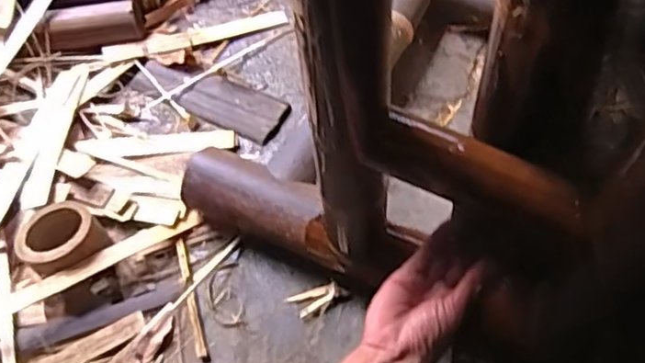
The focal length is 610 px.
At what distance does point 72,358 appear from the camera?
690mm

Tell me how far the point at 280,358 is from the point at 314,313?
60 mm

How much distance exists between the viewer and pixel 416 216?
0.771 m

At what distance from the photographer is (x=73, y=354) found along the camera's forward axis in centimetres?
69.3

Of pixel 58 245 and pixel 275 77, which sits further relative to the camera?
pixel 275 77

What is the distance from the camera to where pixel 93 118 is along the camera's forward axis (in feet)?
2.877

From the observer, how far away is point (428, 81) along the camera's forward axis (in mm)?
890

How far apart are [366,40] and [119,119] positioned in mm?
560

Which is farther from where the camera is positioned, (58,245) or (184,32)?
(184,32)

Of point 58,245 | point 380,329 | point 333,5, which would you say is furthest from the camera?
point 58,245

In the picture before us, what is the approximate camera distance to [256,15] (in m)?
0.983

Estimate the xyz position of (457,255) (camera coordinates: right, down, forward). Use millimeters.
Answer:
(118, 64, 529)

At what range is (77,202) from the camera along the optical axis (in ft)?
2.475

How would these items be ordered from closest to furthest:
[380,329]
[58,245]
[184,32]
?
[380,329]
[58,245]
[184,32]

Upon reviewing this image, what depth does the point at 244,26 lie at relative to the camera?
97.2 centimetres

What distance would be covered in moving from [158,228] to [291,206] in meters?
0.179

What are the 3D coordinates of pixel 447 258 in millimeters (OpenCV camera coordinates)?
(110, 67, 530)

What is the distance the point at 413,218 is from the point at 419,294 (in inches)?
10.01

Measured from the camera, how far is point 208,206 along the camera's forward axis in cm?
72.7

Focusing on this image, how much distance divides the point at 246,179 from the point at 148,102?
0.261m

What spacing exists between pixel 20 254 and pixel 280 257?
28.0cm

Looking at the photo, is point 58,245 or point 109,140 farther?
point 109,140

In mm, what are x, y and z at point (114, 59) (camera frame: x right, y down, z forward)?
(-306, -182, 936)
